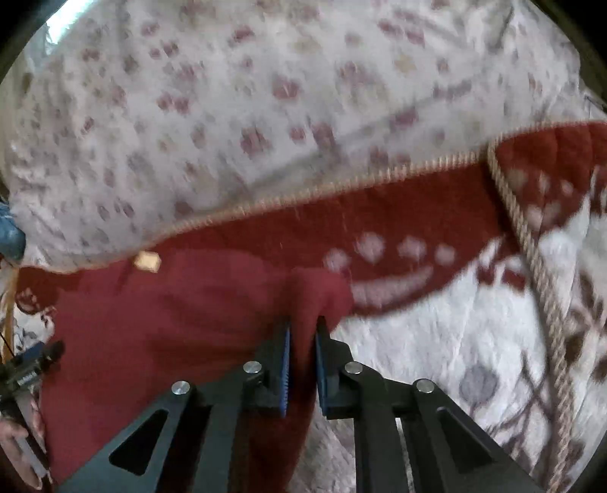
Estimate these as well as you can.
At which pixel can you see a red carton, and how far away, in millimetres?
can't see any red carton
Give the pixel coordinates of the red garment.
column 182, row 325
Straight-line distance, point column 461, row 332 to point column 345, row 296 in millimetres?
roughly 75 mm
Point column 244, row 407 or point column 193, row 104, which one's closer?
point column 244, row 407
